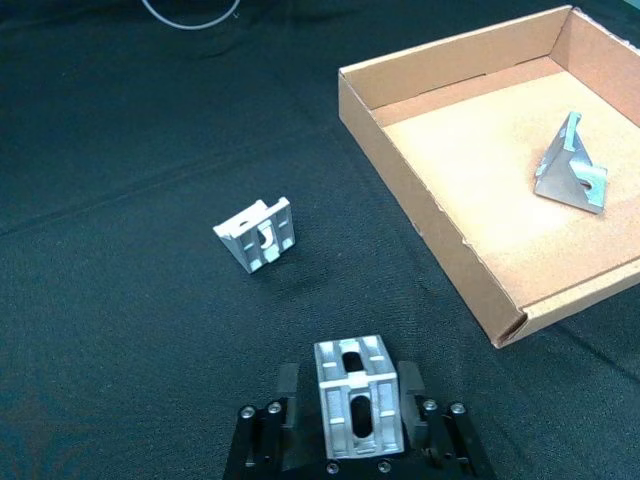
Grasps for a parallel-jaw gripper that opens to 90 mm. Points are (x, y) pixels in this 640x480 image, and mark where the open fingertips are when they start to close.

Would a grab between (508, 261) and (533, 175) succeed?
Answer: No

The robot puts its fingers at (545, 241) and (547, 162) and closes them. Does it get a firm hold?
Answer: No

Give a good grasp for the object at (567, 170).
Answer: [[532, 201], [590, 138]]

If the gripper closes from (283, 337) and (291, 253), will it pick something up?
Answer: No

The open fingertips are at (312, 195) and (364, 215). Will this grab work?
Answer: No

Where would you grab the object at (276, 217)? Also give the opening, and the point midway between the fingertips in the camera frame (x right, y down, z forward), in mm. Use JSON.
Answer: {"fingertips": [[246, 217], [289, 280]], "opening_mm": 50, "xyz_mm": [-30, 4, 226]}

